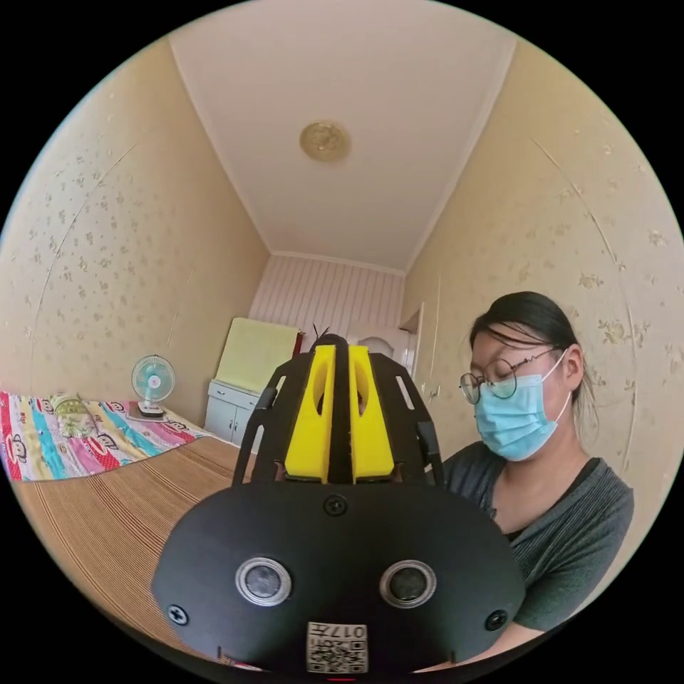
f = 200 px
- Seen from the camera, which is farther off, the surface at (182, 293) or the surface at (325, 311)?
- The surface at (325, 311) is deeper.
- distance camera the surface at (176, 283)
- It's roughly 1.26 m from the lens.
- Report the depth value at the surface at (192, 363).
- 1.65 m or so.
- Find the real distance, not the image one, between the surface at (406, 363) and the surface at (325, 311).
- That's roughly 1.21 m.
